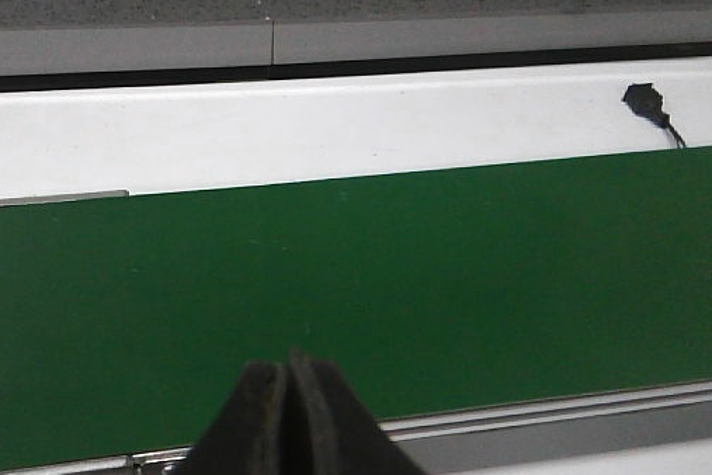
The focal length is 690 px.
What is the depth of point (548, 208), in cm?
38.6
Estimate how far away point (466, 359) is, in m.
0.32
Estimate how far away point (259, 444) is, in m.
0.09
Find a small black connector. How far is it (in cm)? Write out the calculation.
Pixel: (645, 103)
Edge pixels: (630, 85), (680, 135)
Apparent size = sqrt((680 - 630)^2 + (135 - 85)^2) = 71 px
Real size ≈ 5.3 cm
Depth = focal length * real size / apparent size = 690 * 5.3 / 71 = 51.5 cm
